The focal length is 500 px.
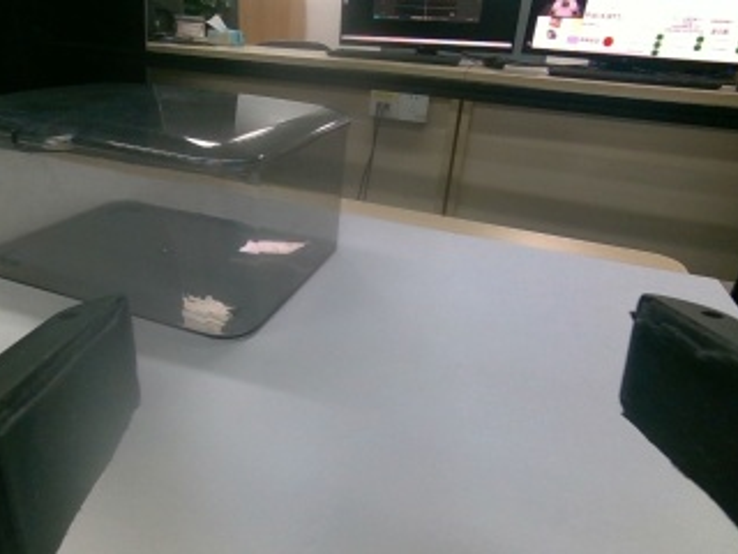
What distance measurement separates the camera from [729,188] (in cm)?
137.7

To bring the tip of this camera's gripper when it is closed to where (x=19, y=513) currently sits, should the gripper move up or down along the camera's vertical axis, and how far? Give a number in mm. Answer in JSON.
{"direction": "down", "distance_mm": 21}

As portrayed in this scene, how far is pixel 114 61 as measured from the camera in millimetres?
1288

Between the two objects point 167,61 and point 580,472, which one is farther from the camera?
point 167,61

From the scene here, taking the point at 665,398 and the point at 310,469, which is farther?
the point at 310,469

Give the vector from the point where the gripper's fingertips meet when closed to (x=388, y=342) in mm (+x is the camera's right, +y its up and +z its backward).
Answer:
(10, -31, -172)

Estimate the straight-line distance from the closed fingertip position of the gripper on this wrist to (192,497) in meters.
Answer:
0.12

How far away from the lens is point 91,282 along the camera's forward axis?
28.4 cm

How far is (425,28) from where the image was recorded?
1.70 metres

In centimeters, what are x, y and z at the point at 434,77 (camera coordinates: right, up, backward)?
(14.2, 43.9, -111.2)

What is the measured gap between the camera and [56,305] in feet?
0.94

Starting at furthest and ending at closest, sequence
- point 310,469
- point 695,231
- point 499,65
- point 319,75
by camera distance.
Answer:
1. point 499,65
2. point 695,231
3. point 319,75
4. point 310,469

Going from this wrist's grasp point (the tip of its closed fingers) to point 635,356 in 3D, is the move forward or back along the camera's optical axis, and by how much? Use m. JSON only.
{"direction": "back", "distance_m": 0.024}

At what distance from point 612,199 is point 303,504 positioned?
1496 millimetres

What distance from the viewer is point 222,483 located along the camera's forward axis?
190 mm

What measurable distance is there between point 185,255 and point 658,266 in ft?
1.43

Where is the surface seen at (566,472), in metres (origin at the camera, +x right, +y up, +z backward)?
(0.081, -0.081, -0.213)

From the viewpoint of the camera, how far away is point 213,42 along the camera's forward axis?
6.004ft

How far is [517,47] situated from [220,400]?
1706 mm

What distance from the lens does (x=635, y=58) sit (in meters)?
1.54

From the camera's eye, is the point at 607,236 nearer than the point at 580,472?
No

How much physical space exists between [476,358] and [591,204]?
4.480 feet

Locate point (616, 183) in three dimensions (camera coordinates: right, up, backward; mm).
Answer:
(688, 261, -1445)

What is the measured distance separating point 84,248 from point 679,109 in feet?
3.65

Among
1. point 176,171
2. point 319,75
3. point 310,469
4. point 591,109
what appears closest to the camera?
point 310,469

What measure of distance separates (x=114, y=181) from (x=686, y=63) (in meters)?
1.73

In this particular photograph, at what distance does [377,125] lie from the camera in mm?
1511
